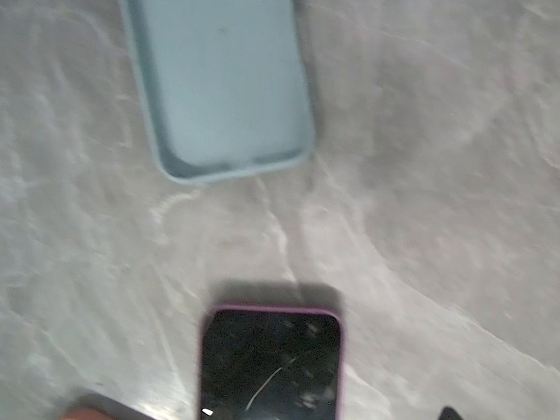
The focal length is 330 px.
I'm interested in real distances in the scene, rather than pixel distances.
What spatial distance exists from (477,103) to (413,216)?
2.54 inches

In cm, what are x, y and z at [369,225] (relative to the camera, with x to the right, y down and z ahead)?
(4.7, 0.8, 16.5)

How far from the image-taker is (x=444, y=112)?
0.161 meters

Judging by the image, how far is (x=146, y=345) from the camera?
0.174 meters

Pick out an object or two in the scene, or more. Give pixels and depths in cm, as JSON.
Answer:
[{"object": "pale blue case", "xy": [216, 58], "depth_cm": 17.2}]

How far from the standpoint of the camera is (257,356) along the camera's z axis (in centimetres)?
16.0

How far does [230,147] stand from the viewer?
171mm

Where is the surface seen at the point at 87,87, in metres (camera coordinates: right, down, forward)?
(-0.087, -0.052, 0.177)

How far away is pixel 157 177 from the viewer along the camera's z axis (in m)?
0.174

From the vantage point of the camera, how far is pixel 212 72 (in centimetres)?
17.2

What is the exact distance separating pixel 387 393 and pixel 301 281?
0.244 ft

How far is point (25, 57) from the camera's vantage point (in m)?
0.180

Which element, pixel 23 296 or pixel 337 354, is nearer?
pixel 337 354

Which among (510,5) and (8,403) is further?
(8,403)

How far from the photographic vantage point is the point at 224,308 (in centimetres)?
16.1

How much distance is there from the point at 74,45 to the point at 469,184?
200 millimetres

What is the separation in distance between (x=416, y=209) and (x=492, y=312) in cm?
6.9

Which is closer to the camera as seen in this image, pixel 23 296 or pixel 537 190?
pixel 537 190
